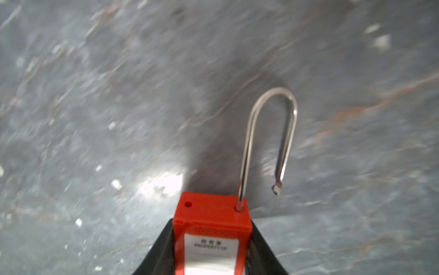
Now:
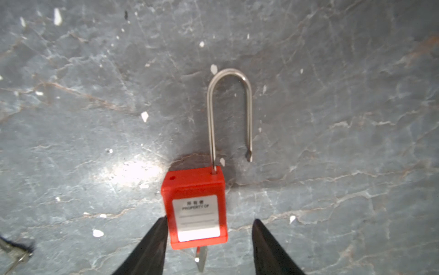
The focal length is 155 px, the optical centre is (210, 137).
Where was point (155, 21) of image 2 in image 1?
[59, 159]
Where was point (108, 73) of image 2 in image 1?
[44, 197]
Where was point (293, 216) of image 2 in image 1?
out of view
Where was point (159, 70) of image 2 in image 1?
[75, 190]
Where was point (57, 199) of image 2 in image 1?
out of view
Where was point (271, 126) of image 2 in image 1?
hidden
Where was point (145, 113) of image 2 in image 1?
[78, 220]
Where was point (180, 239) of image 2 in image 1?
moved
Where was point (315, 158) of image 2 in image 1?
hidden
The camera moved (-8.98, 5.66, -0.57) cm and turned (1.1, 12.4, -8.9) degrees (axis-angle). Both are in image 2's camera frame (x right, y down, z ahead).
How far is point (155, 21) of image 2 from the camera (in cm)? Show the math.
Match in image 1: (59, 159)
Lens distortion: small, but non-square pixels can throw off triangulation
Estimated depth ~ 8.3 cm
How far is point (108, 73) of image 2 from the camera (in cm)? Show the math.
Match in image 1: (44, 197)
Lens distortion: small
With the camera's turn undone = (44, 197) rotated by (-1.1, -12.4, 8.9) degrees = (-66, 183)
Shift in x = -66 - 108 = -174 px
Pixels from centre = -66 - 210 = -276 px
Depth = (focal length * move right - pixels from centre * move ahead) / shift = (155 * (-8.98) - (-276) * (-0.57)) / (-174) = (-1391.9 - 157.32) / (-174) = -1549.22 / (-174) = 8.9 cm
